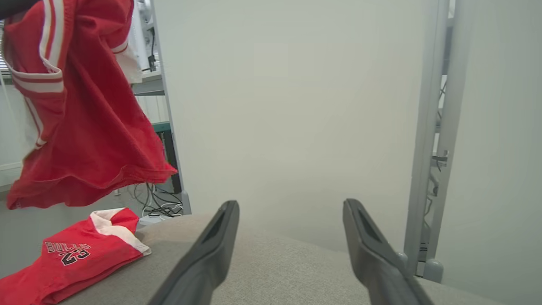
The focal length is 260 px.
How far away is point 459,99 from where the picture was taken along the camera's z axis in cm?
47.9

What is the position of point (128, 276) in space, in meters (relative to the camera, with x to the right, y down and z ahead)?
(-0.208, 0.180, 0.363)

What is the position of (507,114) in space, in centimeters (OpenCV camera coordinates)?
(42.3, -7.0, 43.1)

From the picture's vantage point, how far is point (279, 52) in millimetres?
705

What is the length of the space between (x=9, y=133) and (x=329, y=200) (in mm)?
2237

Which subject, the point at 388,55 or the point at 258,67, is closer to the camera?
the point at 388,55

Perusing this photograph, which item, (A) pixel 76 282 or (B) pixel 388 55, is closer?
(A) pixel 76 282

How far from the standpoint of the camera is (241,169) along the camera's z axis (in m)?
0.881

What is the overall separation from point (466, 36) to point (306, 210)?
537mm

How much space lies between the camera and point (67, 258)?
14.36 inches

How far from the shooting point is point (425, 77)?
0.507 metres

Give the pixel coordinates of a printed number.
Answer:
[76,257]

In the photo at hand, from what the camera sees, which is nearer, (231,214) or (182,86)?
(231,214)

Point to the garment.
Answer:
(83,133)

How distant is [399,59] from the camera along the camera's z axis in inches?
20.92

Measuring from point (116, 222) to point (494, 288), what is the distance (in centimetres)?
77.5

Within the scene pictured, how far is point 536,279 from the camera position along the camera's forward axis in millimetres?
415

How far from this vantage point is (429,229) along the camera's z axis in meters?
0.542

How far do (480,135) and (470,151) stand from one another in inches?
1.38
